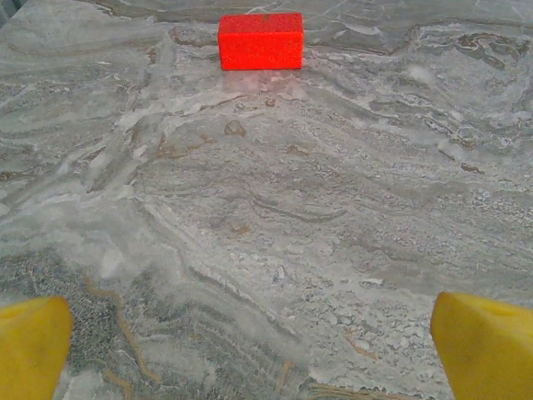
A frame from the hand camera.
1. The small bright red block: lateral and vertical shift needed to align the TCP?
Right: 0.8 cm, then up: 5.0 cm
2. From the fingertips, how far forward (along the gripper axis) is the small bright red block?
20.2 cm
